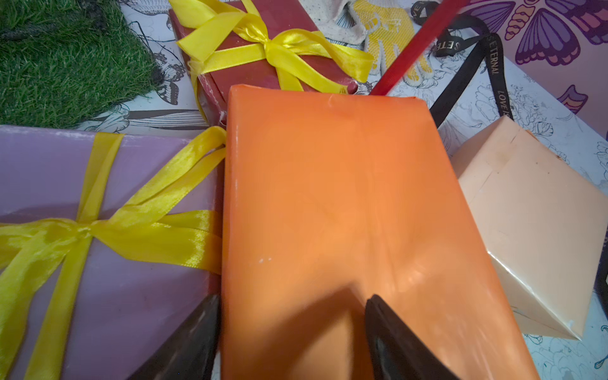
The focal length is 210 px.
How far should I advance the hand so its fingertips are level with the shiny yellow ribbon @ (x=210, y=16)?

The along-axis distance from the fingertips to the shiny yellow ribbon @ (x=210, y=16) works out to 14.0 cm.

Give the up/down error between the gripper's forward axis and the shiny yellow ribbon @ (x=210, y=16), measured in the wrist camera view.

In tool coordinates, the vertical delta from the gripper's pointing axis to the shiny yellow ribbon @ (x=210, y=16) is 12.3 cm up.

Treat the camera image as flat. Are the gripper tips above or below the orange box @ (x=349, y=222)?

The gripper tips appear below the orange box @ (x=349, y=222) in the camera image.

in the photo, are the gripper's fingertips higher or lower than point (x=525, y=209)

The gripper's fingertips are lower in the photo.

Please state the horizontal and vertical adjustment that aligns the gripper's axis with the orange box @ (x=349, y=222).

The alignment correction needed for the orange box @ (x=349, y=222) in the tool frame is 2.7 cm right and 2.6 cm up.

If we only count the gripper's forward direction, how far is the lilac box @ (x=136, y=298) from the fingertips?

The forward distance from the fingertips along the tool axis to the lilac box @ (x=136, y=298) is 0.9 cm.

